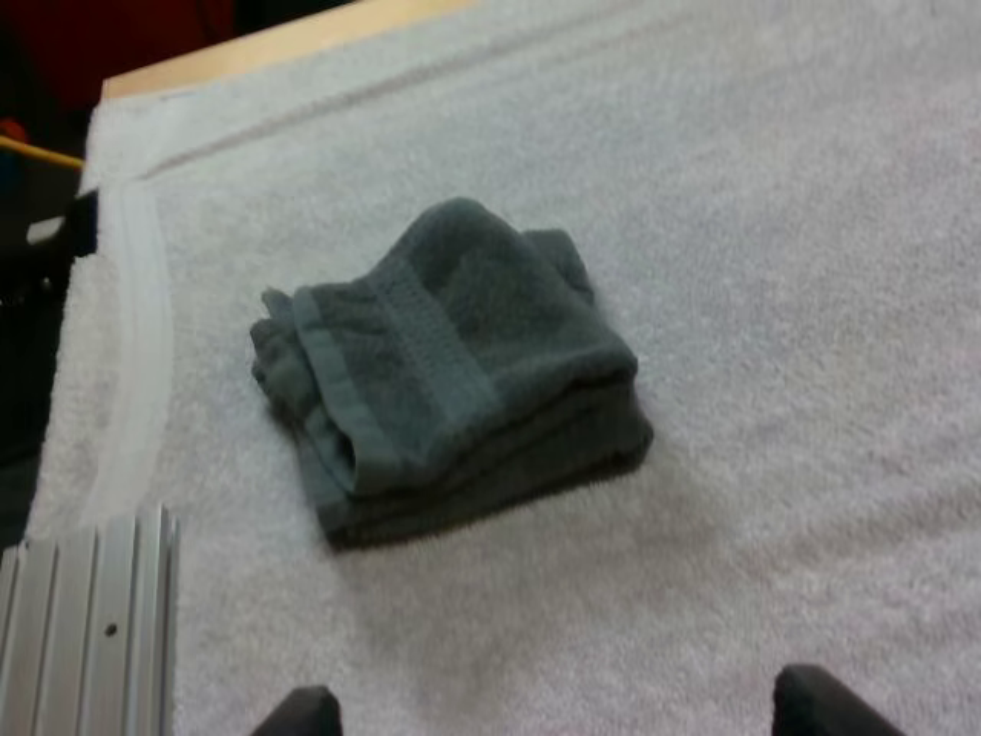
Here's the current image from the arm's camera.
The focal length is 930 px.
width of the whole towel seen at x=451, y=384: 14 cm
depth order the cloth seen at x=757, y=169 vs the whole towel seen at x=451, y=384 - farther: the cloth
